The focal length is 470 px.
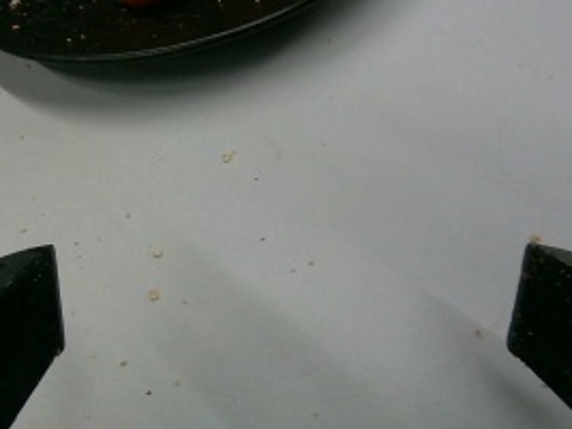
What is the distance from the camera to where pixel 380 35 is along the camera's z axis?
178 millimetres

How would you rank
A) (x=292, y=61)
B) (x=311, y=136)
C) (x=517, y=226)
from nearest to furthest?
(x=517, y=226), (x=311, y=136), (x=292, y=61)

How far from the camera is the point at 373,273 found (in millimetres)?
126

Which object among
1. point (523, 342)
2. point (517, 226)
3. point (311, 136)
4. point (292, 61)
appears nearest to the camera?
point (523, 342)

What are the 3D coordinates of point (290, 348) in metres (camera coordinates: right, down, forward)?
(0.001, 0.033, 0.116)

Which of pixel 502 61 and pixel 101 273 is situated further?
pixel 502 61

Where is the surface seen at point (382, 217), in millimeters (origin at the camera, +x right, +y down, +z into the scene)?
(27, 1, 135)

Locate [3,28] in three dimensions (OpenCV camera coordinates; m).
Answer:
(-0.113, -0.074, 0.175)

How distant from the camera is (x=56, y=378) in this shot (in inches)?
4.60

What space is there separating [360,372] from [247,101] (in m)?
0.100

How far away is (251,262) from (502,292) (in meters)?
0.064

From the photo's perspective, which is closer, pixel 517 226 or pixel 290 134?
pixel 517 226

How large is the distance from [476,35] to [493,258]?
9.0cm

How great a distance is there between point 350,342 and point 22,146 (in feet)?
0.451

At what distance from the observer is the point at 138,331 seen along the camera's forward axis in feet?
0.401

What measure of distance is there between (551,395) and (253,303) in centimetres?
7.0

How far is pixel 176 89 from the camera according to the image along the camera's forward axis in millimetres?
175

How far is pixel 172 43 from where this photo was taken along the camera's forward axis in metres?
0.152

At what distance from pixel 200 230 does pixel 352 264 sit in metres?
0.046

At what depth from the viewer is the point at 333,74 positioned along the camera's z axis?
0.170 metres

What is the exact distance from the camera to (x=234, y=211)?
0.141m

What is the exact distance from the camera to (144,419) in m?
0.110

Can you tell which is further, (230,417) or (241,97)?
(241,97)
